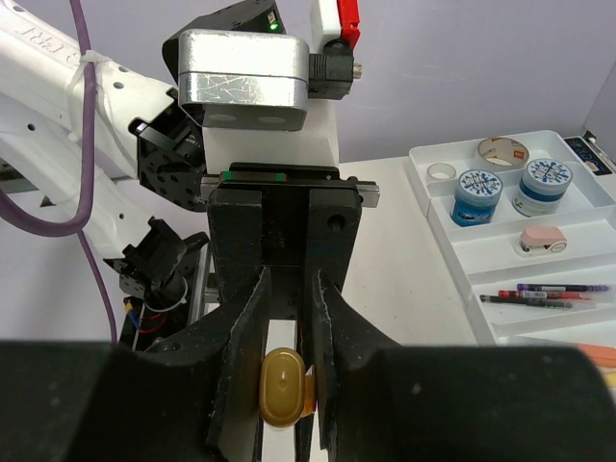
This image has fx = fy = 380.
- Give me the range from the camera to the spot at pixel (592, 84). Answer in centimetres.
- Looks like 68.2 centimetres.
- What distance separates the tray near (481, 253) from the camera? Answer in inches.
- 22.0 inches, roughly.
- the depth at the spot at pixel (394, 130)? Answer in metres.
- Around 0.736 metres.
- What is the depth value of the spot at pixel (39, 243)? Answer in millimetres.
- Looks like 678 millimetres.
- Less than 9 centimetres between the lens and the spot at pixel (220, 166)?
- no
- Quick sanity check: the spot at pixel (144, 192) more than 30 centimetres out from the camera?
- yes
